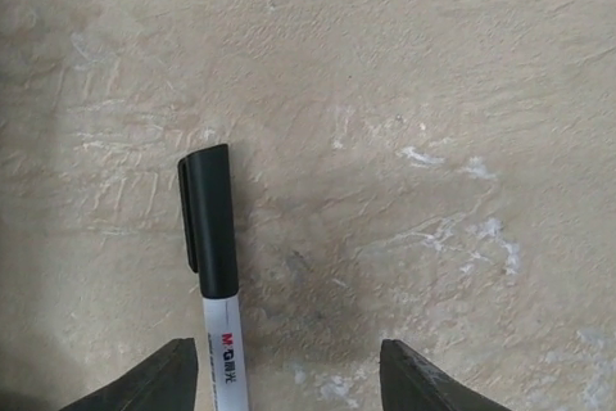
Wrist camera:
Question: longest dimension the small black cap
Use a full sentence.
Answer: The longest measurement of the small black cap is around 4.1 cm.

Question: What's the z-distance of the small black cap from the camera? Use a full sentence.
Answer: The small black cap appears at a camera distance of 14.5 cm.

